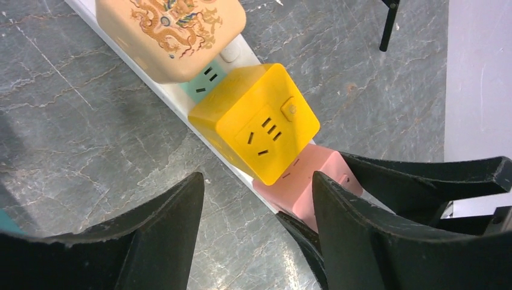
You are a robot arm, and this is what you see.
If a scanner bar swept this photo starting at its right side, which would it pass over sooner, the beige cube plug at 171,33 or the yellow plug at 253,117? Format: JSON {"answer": "the yellow plug"}
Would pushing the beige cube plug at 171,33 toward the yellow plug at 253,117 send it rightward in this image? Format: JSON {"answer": "yes"}
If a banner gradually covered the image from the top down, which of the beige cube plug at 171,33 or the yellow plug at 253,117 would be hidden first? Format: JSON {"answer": "the beige cube plug"}
